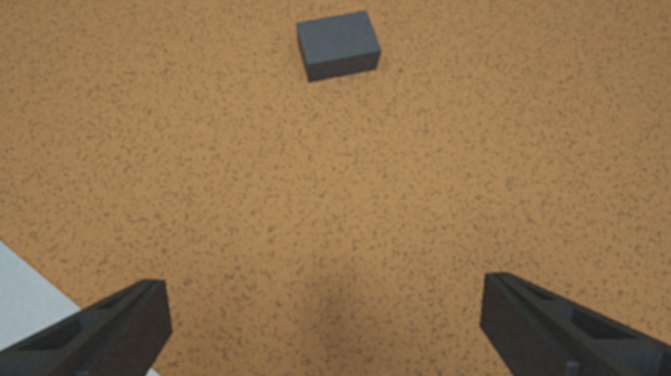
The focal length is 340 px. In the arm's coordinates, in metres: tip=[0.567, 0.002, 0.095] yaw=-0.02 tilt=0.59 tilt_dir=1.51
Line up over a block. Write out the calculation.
Block: at (338, 46)
Going straight down, the gripper lands at: (319, 300)
Error right in the image ≈ 0.016 m
Error up in the image ≈ 0.178 m
Image right, in the arm's axes = (cos(yaw), sin(yaw)) = (cos(-0.02), sin(-0.02)) = (1.000, -0.020)
Image up, in the arm's axes = (-sin(yaw), cos(yaw)) = (0.020, 1.000)
Move = error right · image right + error up · image up = 0.016 · (1.000, -0.020) + 0.178 · (0.020, 1.000) = (0.020, 0.178) m
New position = tip + move = (0.567, 0.002) + (0.020, 0.178) = (0.587, 0.180) m
Distance to move = √(0.020² + 0.178²) = 0.179 m
Lined up before the move (within 0.02 m)? 0.179 ≥ 0.02, so no
